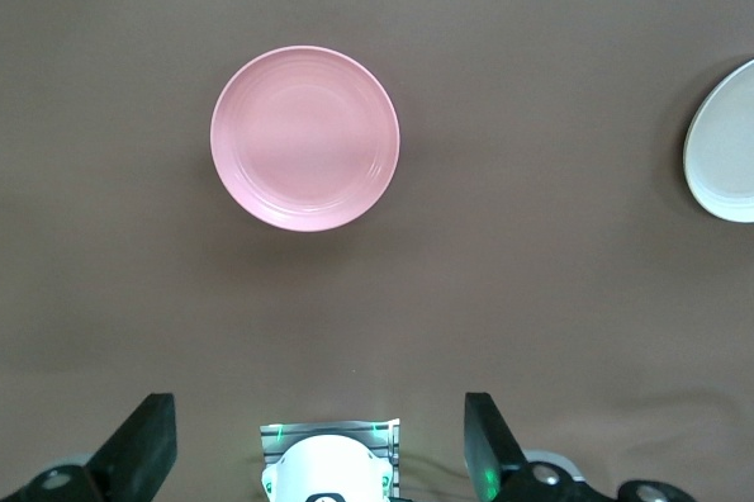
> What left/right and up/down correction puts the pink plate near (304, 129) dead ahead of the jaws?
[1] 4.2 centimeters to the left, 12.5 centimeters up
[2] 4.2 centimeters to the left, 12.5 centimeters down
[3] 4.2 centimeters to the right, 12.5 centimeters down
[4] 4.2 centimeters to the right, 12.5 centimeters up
1
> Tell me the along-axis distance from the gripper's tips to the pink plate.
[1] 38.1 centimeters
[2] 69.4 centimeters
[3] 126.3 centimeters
1
